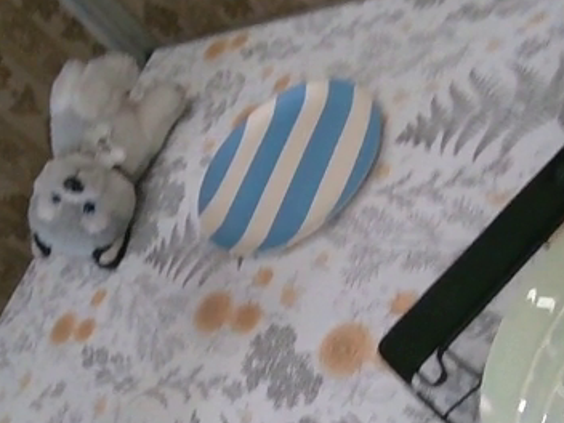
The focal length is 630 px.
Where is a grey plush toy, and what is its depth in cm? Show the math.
Position in the image: (109, 133)
Edges: (54, 252), (133, 61)
Span in pixels = √((133 − 54)² + (252 − 61)²) = 207 px
True span ≈ 23.9 cm
Depth = focal length × true span ÷ span in pixels = 630 × 23.9 ÷ 207 = 72.7 cm
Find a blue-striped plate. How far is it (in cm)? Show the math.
Position in the image: (290, 165)
Edges: (213, 242), (364, 92)
Span in pixels = √((364 − 213)² + (242 − 92)²) = 213 px
True span ≈ 20.2 cm
Depth = focal length × true span ÷ span in pixels = 630 × 20.2 ÷ 213 = 59.7 cm
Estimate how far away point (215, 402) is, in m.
0.50
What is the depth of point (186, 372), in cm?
53.9
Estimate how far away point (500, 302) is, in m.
0.41
